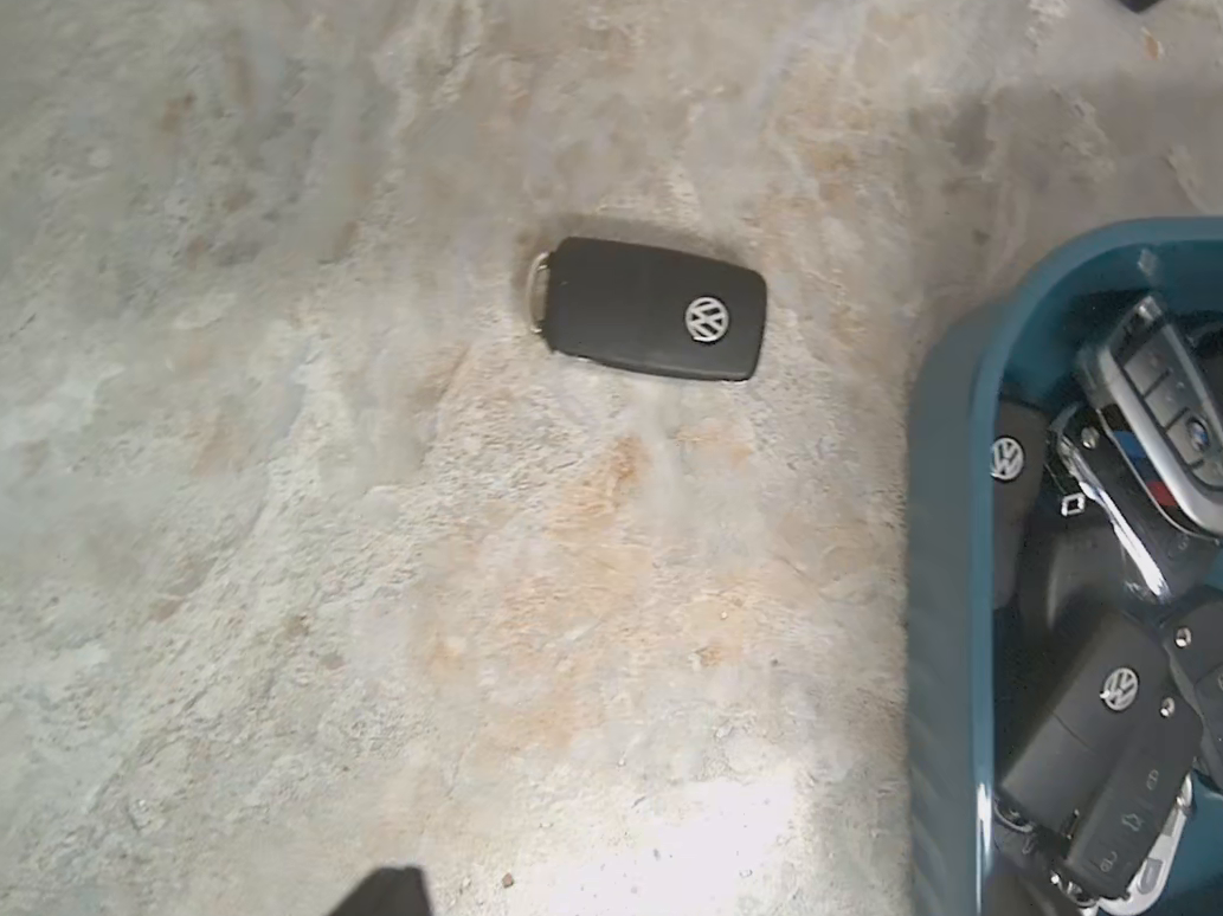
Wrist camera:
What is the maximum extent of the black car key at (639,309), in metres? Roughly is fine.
0.07 m.
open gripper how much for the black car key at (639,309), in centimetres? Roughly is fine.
3 cm.
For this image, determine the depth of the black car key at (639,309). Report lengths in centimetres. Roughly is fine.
22 cm.
